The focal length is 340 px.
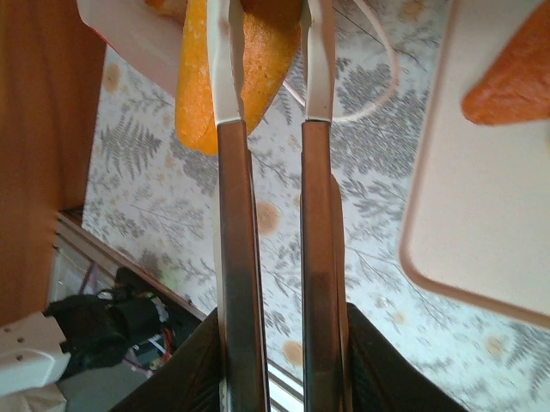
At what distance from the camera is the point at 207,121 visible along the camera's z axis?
0.536 feet

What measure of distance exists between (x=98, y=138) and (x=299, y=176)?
0.396m

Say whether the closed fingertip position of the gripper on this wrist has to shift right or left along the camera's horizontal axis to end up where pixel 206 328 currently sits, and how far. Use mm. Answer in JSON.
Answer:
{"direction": "left", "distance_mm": 18}

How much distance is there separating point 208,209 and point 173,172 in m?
0.082

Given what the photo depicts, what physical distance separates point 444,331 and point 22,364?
398mm

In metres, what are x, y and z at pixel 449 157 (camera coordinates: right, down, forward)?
(0.146, -0.044, 0.281)

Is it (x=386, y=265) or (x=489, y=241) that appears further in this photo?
(x=386, y=265)

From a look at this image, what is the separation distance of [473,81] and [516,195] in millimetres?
98

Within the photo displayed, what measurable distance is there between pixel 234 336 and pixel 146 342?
1.633 ft

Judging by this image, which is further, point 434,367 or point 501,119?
point 434,367

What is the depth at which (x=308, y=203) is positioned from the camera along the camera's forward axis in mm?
80

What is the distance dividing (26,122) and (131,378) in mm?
461

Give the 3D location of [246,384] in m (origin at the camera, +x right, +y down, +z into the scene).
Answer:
(-0.007, 0.038, 0.073)

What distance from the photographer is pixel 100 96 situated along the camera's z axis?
1.828 feet

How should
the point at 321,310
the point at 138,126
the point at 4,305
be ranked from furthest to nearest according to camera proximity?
the point at 4,305
the point at 138,126
the point at 321,310

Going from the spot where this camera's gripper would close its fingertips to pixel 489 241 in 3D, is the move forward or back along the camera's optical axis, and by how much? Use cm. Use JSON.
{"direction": "forward", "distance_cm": 17.3}

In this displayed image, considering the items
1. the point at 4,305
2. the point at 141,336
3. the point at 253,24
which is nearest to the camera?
the point at 253,24

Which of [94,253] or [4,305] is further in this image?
[4,305]

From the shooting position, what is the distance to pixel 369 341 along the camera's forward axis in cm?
6.9

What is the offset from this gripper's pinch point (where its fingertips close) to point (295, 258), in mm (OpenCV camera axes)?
(19, 23, 277)

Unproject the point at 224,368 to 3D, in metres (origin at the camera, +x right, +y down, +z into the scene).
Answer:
(-0.012, 0.036, 0.076)

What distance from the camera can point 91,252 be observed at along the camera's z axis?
59.3cm

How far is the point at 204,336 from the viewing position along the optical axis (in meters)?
0.073

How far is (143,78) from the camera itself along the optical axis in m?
0.495

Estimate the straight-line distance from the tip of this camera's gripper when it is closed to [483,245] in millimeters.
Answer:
243

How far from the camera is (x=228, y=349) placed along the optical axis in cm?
7.5

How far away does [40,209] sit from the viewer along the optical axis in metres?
0.622
